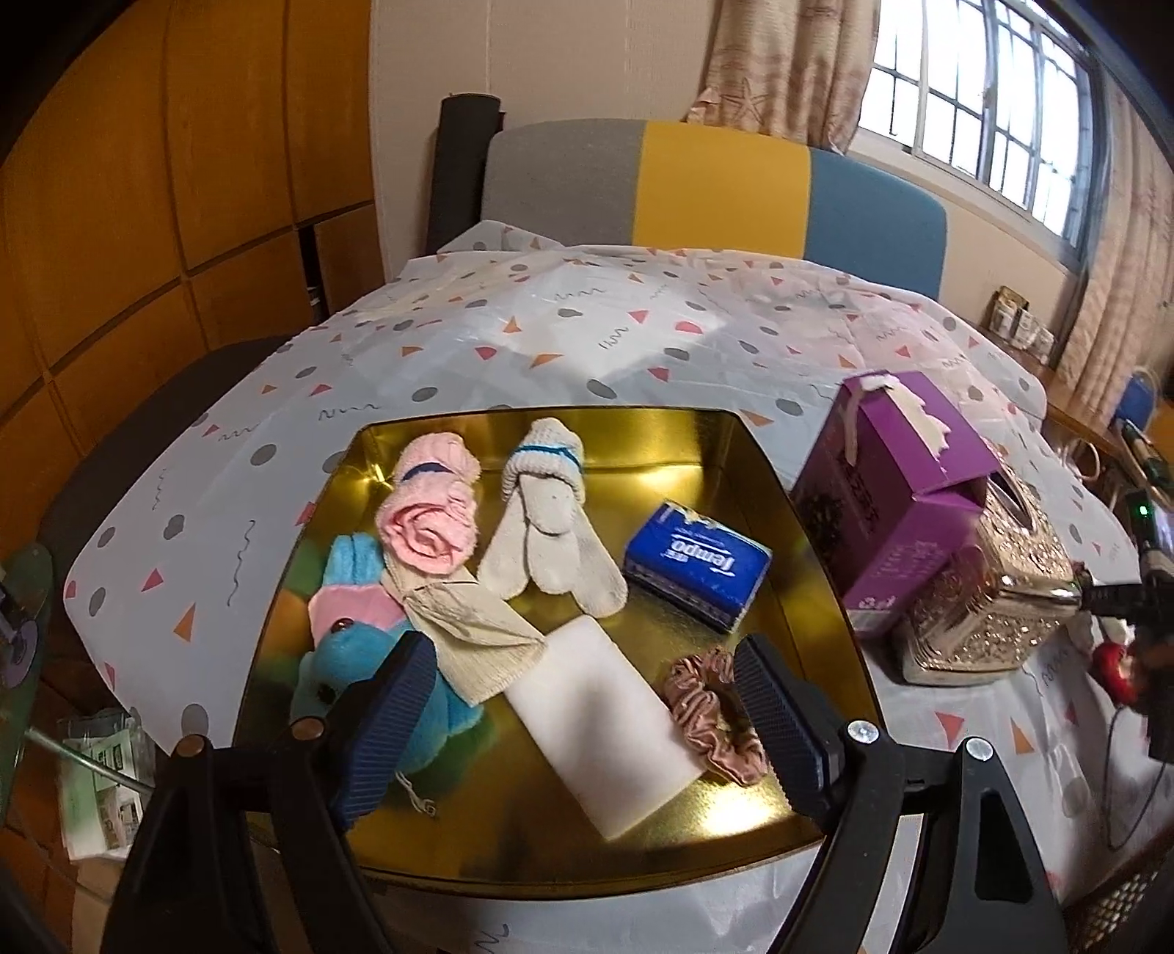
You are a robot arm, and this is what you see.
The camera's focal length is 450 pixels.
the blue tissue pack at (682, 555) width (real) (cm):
7
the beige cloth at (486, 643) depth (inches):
7
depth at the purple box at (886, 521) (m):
0.18
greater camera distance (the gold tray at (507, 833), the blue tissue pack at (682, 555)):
blue tissue pack
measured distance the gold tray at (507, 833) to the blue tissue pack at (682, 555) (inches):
7
